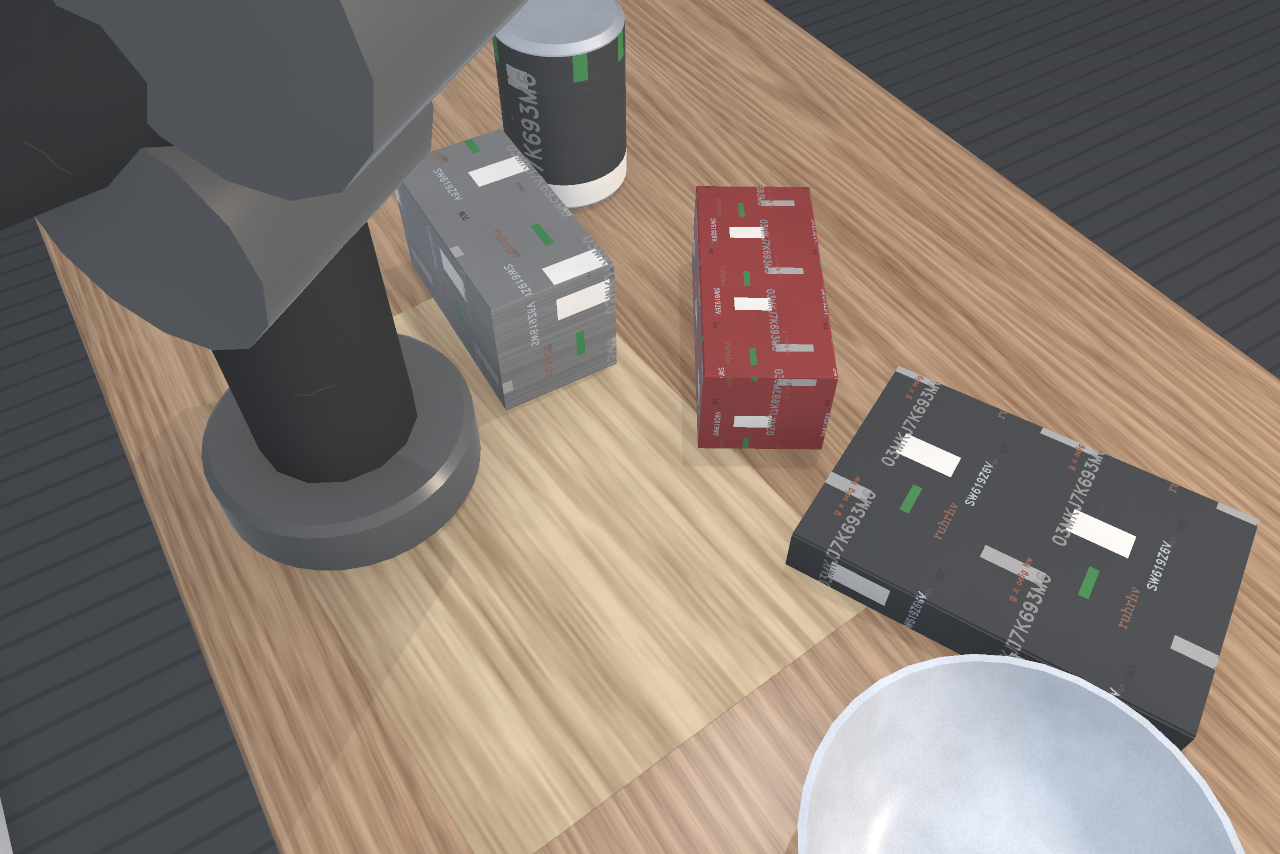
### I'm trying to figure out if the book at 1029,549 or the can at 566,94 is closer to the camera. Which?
the book

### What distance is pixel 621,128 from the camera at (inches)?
about 23.5 inches

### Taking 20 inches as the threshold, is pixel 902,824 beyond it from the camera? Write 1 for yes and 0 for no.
0

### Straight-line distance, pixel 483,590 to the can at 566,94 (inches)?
about 10.9 inches

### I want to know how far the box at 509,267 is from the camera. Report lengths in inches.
about 18.9 inches

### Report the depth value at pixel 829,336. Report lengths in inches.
about 18.7 inches

